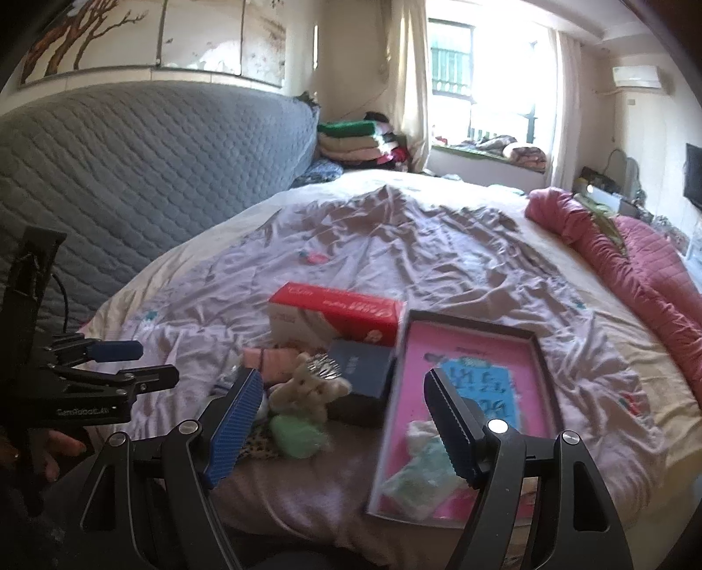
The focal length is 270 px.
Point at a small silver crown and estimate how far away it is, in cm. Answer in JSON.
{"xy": [320, 365], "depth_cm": 24.7}
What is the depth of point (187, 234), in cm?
72.2
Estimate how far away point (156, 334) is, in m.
0.379
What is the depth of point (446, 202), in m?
1.077
